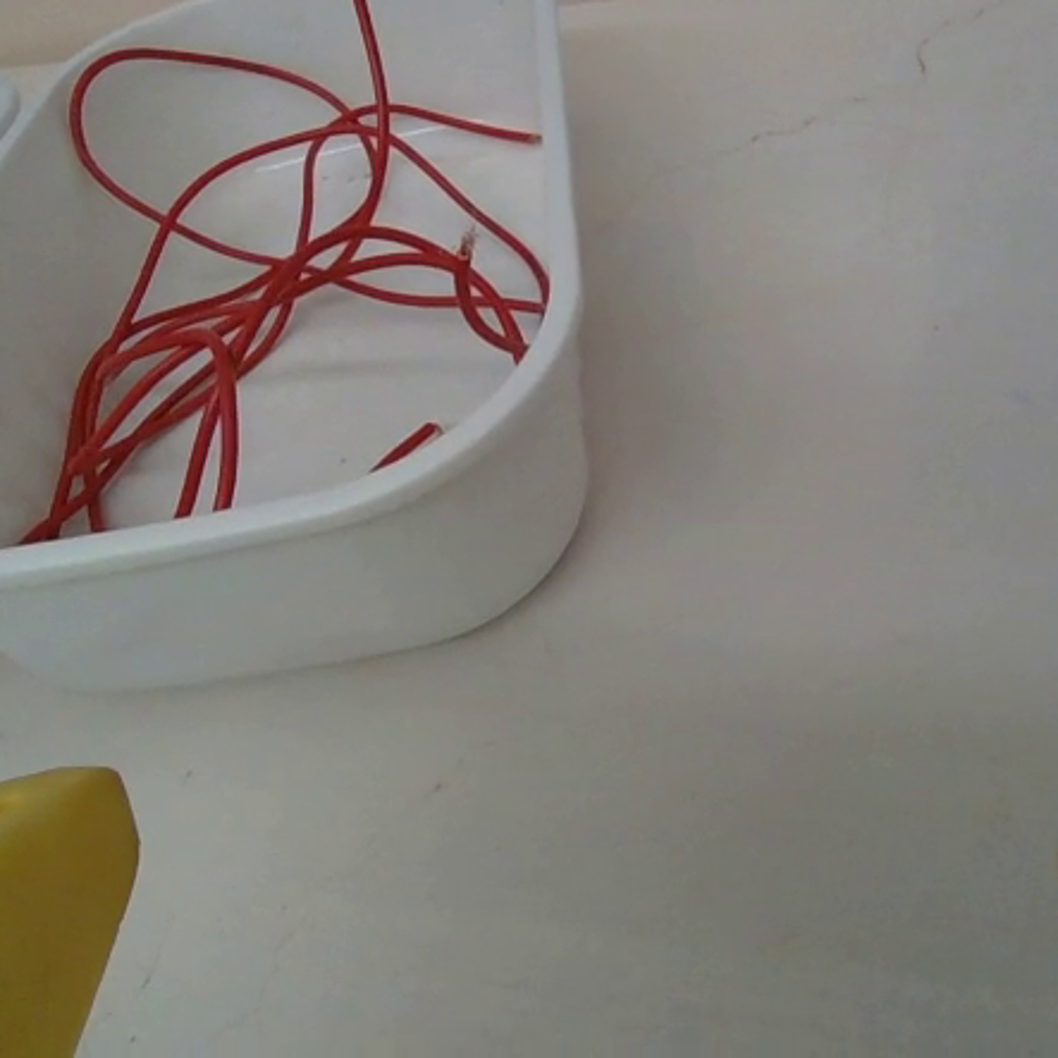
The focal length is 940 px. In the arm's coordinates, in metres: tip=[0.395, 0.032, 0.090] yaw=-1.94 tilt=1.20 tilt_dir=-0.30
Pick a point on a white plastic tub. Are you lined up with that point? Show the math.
White plastic tub: at (333, 562)
Going straight down, the gripper lands at: (682, 1004)
Error right in the image ~ -0.050 m
Error up in the image ~ 0.058 m
Image right, in the arm's axes = (cos(yaw), sin(yaw)) = (cos(-1.94), sin(-1.94)) = (-0.361, -0.933)
Image up, in the arm's axes = (-sin(yaw), cos(yaw)) = (0.933, -0.361)
Move = error right * image right + error up * image up = -0.050 * (-0.361, -0.933) + 0.058 * (0.933, -0.361) = (0.072, 0.026) m
Target = tip + move = (0.395, 0.032) + (0.072, 0.026) = (0.467, 0.058) m
Distance to move = sqrt(0.072**2 + 0.026**2) = 0.077 m
Lined up (within 0.02 m)? 0.077 >= 0.02, so no
